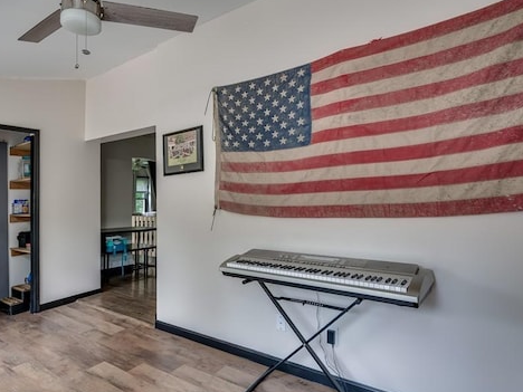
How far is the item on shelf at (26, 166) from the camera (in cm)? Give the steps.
Endpoints: (24, 155), (25, 178)
Actual span ≈ 27.7 cm
Apparent span = √((25 − 24)² + (178 − 155)²) = 23 px
Focal length ≈ 340 px
Distance = focal length × actual span ÷ apparent span = 340 × 27.7 ÷ 23 = 409.5 cm
